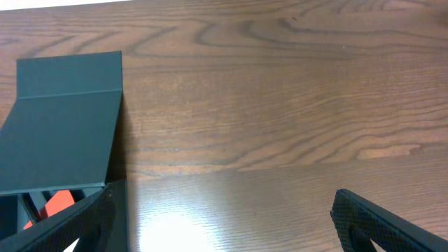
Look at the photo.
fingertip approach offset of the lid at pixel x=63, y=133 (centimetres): 27
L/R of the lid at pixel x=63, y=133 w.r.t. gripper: left
